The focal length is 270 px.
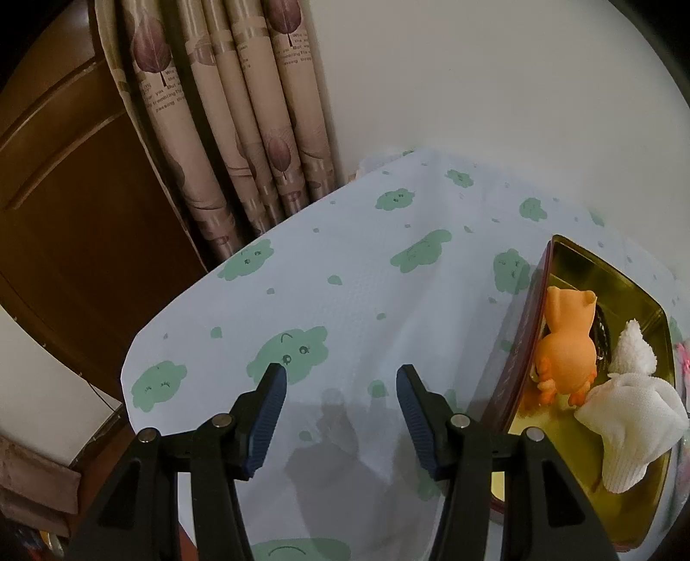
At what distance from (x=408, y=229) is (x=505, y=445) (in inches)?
9.67

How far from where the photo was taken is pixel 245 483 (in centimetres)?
12.9

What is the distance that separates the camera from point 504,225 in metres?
0.270

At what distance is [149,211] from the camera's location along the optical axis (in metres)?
0.395

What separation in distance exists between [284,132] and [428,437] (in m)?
0.623

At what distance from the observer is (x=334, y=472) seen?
0.435ft

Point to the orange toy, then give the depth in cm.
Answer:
(565, 350), 12.2 cm

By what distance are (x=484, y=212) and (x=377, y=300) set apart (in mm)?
199

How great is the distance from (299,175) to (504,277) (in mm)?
546

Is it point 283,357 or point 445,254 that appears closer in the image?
point 283,357

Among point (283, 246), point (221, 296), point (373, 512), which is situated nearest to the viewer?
point (373, 512)

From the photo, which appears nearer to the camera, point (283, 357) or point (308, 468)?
point (308, 468)

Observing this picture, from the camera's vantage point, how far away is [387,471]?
129mm

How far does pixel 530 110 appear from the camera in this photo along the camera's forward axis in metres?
0.253

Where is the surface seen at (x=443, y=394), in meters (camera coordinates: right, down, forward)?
(0.068, 0.064, 0.158)

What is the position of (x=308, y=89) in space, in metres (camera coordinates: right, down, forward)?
(-0.074, -0.468, 0.466)

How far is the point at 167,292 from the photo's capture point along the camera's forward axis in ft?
1.664

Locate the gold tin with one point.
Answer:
(604, 271)

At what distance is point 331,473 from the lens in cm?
13.2
